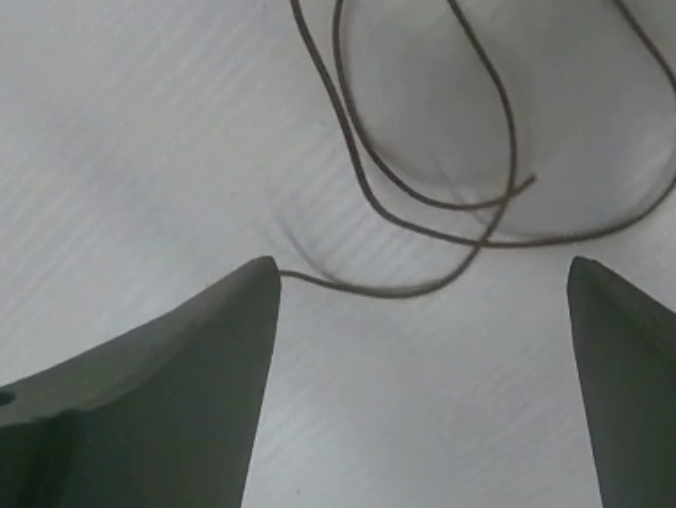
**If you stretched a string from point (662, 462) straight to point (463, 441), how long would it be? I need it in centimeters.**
12.4 cm

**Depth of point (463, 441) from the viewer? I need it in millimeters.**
210 mm

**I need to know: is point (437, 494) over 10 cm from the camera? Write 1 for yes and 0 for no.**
1

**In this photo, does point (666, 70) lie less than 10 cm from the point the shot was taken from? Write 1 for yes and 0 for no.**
0

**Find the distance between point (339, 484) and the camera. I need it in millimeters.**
228 mm

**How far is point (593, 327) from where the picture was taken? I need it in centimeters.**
12.6 cm

